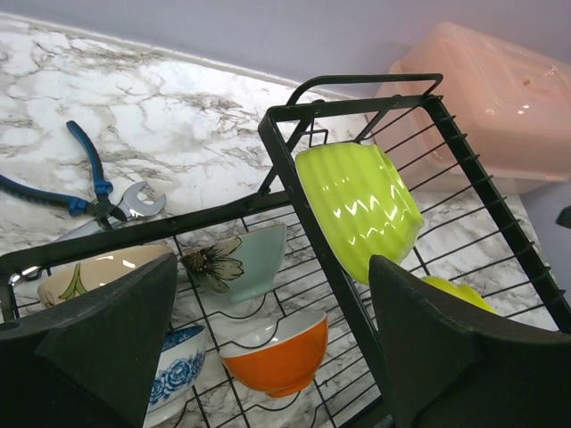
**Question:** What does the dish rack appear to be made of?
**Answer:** It appears to be made of black-coated metal.

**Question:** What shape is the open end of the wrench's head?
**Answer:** A U-shaped jaw

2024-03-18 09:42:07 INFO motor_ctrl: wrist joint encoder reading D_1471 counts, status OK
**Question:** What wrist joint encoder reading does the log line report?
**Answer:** D_1471 counts

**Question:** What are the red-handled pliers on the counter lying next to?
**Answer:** A wrench, but the pliers' handles are blue

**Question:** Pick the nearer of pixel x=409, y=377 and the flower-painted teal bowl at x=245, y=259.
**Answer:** Pixel x=409, y=377

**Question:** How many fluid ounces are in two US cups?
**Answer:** 16 fluid ounces

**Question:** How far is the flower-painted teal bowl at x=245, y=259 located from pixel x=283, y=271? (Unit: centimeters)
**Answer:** Roughly 14.6cm

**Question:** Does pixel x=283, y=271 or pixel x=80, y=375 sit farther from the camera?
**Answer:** Pixel x=283, y=271

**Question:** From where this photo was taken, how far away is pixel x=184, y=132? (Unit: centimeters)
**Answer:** Roughly 50.5cm

